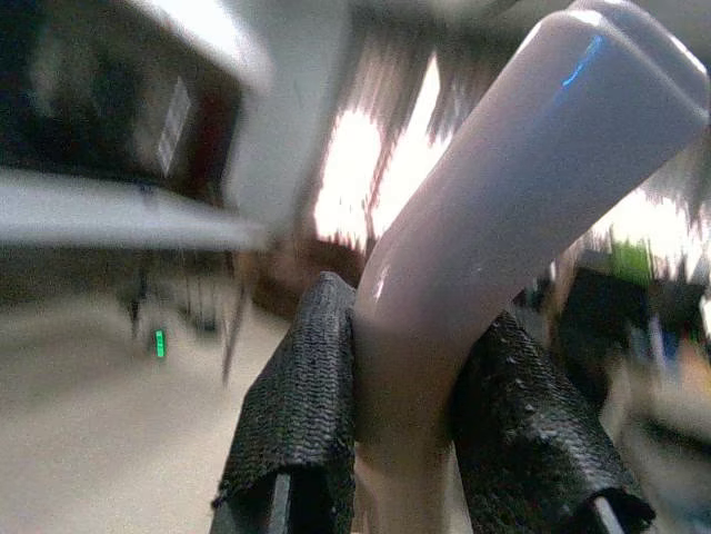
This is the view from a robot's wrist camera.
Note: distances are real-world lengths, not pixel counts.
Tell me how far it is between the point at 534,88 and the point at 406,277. 3.3 centimetres
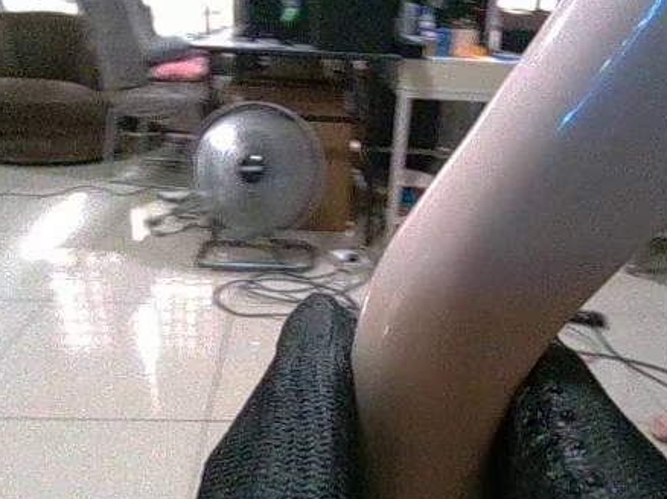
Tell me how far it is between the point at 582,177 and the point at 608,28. 1.6 centimetres
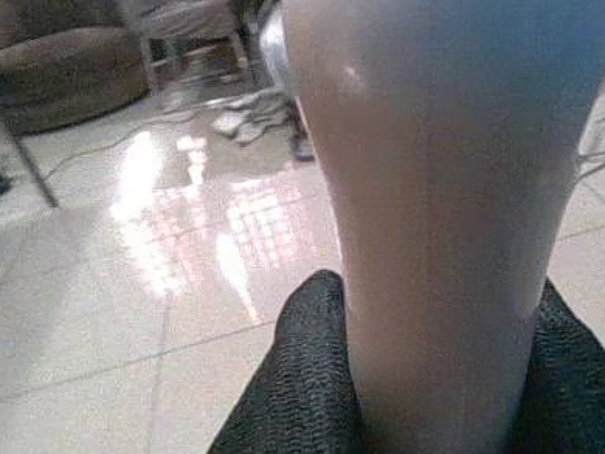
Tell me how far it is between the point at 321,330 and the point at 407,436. 1.5 centimetres
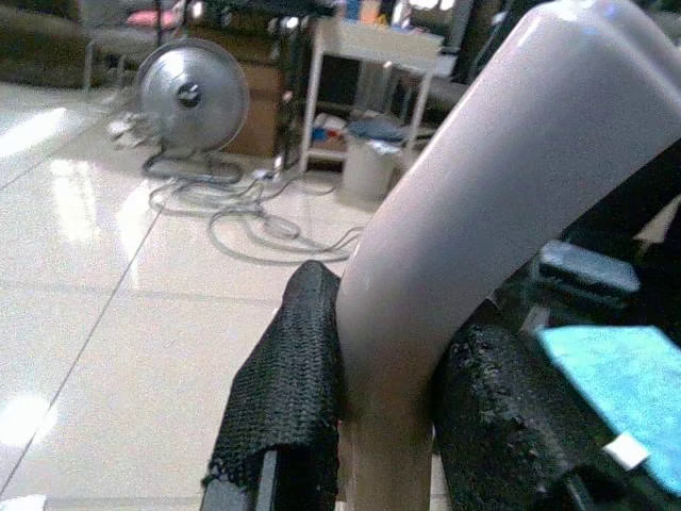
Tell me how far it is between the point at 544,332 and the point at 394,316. 59.9 centimetres
